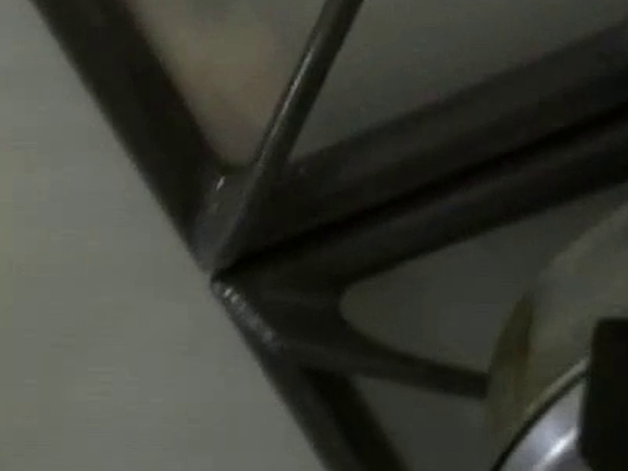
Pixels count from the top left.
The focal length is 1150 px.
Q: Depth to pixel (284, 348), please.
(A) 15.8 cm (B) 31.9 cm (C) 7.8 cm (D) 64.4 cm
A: B
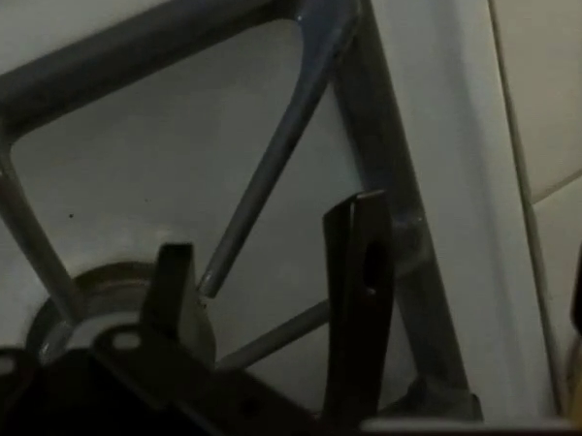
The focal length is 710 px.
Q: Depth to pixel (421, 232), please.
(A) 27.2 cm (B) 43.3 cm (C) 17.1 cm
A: A
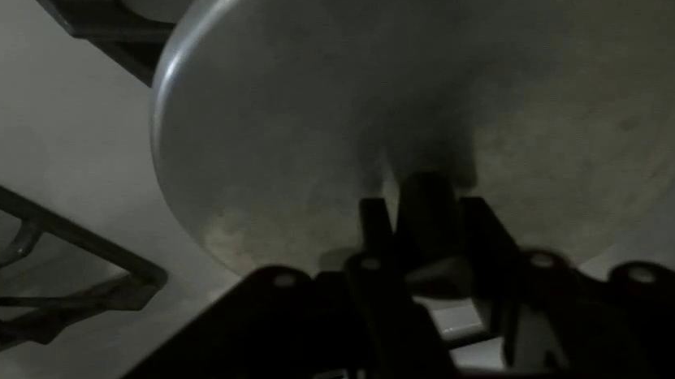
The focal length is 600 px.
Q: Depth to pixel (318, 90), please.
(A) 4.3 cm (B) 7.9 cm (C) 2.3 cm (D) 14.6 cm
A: D
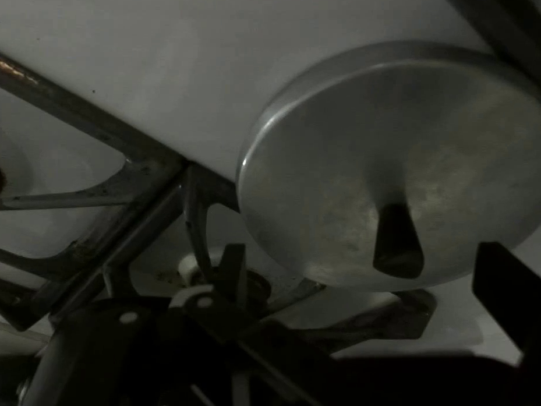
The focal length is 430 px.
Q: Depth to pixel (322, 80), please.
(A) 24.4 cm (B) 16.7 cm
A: B
